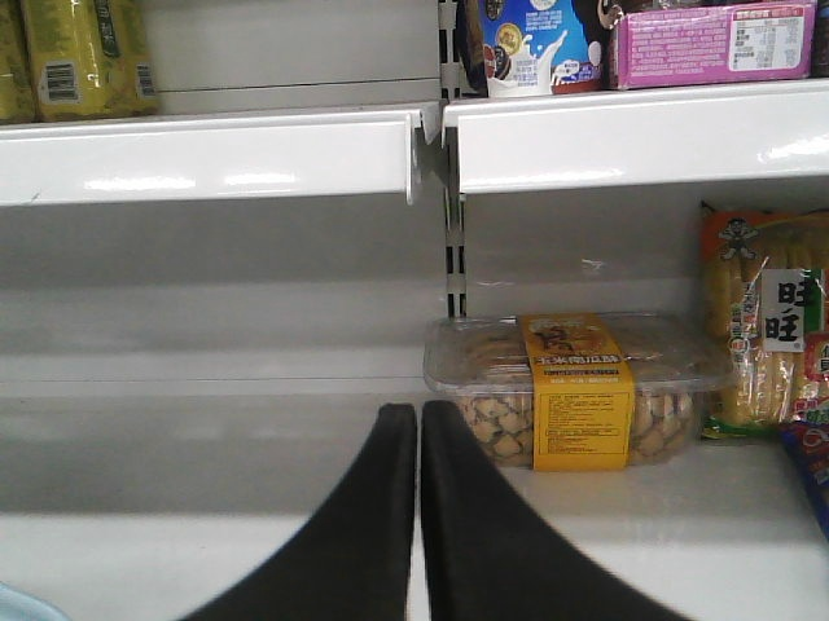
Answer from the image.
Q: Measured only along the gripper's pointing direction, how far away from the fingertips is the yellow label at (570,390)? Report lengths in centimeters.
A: 31.7 cm
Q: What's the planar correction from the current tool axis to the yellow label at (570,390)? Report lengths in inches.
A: right by 4.7 in and down by 6.8 in
